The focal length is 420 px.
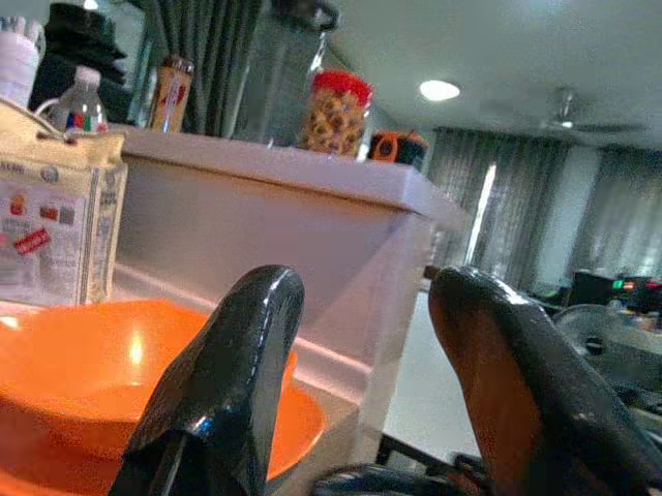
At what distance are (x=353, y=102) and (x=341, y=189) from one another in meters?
0.193

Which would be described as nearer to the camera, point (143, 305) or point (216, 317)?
point (216, 317)

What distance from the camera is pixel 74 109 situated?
51.8 cm

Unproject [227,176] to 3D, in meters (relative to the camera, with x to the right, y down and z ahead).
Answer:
(-0.135, -0.091, 0.531)

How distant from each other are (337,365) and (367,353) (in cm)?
3.4

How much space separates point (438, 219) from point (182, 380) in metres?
0.455

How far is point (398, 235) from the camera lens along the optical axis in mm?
421

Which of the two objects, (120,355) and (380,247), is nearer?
(120,355)

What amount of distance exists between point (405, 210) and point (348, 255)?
0.254 ft

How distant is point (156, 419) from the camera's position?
6.1 cm

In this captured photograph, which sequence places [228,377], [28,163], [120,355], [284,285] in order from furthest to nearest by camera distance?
[28,163]
[120,355]
[284,285]
[228,377]

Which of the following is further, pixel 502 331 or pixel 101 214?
pixel 101 214

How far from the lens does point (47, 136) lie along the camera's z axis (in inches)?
17.38

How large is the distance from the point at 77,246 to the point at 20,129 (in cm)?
13.2

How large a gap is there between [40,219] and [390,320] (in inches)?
15.00

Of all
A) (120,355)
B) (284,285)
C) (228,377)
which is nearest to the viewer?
(228,377)

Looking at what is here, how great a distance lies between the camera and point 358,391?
0.416m

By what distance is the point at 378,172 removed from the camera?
0.416m

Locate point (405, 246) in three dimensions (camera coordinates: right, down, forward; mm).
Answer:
(71, -2, 421)

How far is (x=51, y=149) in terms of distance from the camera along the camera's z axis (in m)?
0.435

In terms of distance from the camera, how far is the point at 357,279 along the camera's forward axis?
1.445 feet

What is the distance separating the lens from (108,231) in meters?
0.487

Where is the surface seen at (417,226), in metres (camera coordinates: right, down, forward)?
(0.085, -0.022, 0.434)
